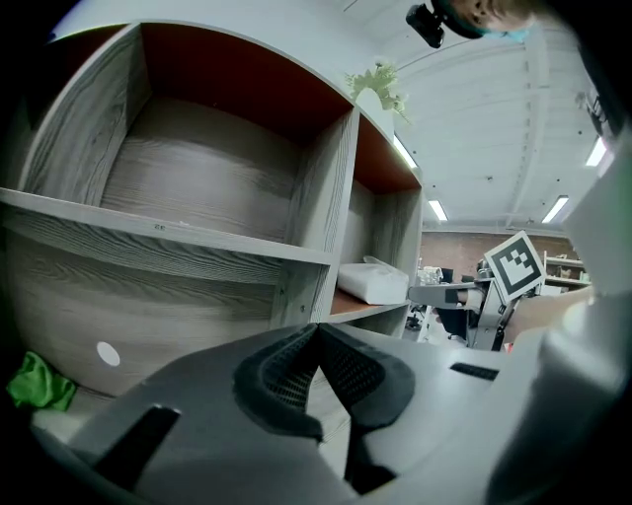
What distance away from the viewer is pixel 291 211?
24.4cm

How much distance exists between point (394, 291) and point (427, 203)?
3975mm

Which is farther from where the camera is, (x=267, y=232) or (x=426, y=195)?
(x=426, y=195)

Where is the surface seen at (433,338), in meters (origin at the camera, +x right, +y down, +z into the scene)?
(2.054, 1.502, 2.009)

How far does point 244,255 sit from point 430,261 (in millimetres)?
5120

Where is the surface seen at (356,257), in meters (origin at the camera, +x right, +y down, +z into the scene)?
(0.102, 0.011, 0.364)

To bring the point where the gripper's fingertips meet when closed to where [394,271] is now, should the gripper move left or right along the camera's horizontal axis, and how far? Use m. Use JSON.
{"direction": "right", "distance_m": 0.124}

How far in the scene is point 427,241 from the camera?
4001mm

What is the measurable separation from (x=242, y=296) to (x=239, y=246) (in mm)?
159

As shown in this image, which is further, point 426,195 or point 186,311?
point 426,195

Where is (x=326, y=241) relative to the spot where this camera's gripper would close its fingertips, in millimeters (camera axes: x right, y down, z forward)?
(3, -66, 45)

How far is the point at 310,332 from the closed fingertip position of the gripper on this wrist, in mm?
21

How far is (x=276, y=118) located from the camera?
185 millimetres

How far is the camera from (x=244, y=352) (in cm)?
6.2

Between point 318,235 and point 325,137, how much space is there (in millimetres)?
159

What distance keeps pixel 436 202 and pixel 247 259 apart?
3.61m

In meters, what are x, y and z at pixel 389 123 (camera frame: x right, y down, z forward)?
(0.291, -0.516, 0.443)

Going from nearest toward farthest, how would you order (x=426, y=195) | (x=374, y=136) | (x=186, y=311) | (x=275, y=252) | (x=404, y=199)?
(x=275, y=252)
(x=186, y=311)
(x=374, y=136)
(x=404, y=199)
(x=426, y=195)

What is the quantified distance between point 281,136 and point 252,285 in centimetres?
26.9

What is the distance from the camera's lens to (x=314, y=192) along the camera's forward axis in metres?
0.19

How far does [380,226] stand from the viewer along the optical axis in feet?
1.25

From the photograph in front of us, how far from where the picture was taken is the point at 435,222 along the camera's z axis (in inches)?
148.08

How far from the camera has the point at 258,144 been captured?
0.680 ft

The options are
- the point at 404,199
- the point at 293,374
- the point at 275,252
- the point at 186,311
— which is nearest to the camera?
the point at 293,374

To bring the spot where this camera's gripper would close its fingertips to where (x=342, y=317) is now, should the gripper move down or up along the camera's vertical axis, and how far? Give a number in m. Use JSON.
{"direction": "down", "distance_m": 0.020}

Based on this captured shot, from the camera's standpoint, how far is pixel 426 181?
2.38m

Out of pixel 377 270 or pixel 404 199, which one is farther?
pixel 404 199
